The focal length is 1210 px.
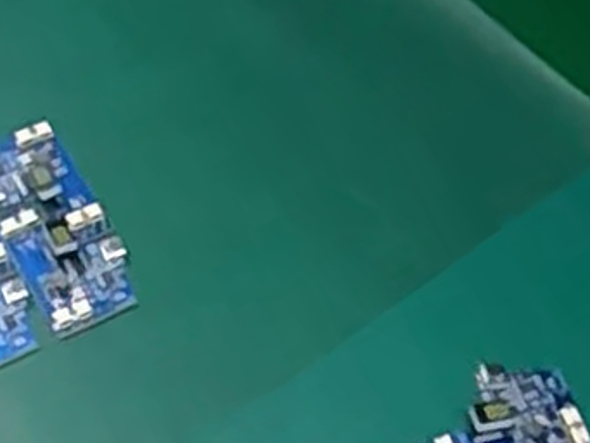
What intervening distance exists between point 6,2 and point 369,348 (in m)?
0.220

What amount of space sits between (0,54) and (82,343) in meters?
0.143

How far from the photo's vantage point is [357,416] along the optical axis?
1.348 ft

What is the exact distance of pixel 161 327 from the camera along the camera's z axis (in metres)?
0.429

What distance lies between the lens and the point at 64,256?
437 mm

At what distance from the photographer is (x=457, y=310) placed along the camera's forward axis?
440 mm

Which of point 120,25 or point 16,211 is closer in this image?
point 16,211

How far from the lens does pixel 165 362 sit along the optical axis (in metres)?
0.420

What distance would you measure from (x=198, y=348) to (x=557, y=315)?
0.130 metres

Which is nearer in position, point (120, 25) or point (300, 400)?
point (300, 400)

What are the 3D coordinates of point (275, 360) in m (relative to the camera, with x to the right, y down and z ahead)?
(-0.007, 0.049, 0.424)

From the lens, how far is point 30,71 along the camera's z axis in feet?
1.599

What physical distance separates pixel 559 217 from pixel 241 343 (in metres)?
0.134

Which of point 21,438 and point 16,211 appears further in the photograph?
point 16,211

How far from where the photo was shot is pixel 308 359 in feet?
1.395

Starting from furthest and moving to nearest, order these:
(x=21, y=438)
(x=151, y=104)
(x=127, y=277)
(x=151, y=104) > (x=127, y=277) > (x=21, y=438)

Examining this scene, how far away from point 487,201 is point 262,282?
3.77 inches

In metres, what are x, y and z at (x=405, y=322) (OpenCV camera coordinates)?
(0.040, 0.036, 0.436)

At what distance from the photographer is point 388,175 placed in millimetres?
476

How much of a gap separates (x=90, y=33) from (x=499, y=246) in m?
0.189

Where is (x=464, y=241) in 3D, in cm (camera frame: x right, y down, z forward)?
(6.4, 0.8, 46.0)

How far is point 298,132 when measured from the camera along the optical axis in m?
0.485

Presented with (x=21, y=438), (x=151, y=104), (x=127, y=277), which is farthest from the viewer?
(x=151, y=104)
